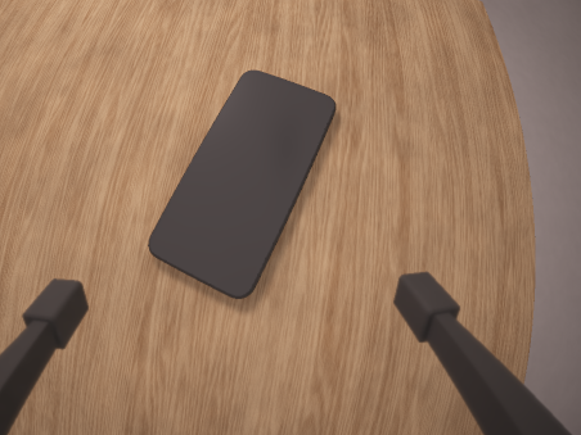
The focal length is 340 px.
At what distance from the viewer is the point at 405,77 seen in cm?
25.0

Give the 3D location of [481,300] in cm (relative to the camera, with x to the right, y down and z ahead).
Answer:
(13.8, 6.0, 21.1)

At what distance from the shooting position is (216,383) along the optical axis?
0.190 m

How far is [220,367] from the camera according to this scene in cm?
19.3

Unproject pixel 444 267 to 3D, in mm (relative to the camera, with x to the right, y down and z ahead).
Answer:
(107, 35, 215)

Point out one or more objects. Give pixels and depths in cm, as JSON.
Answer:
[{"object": "phone", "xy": [243, 182], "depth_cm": 21.3}]

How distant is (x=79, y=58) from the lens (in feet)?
0.799

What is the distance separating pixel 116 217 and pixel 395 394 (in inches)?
8.86

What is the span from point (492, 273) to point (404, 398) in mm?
107

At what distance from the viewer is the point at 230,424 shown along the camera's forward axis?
0.184 meters

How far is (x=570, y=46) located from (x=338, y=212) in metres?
2.597

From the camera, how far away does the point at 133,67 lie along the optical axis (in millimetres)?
242

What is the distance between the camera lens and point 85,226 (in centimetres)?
20.8

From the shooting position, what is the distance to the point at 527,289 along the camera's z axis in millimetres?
214
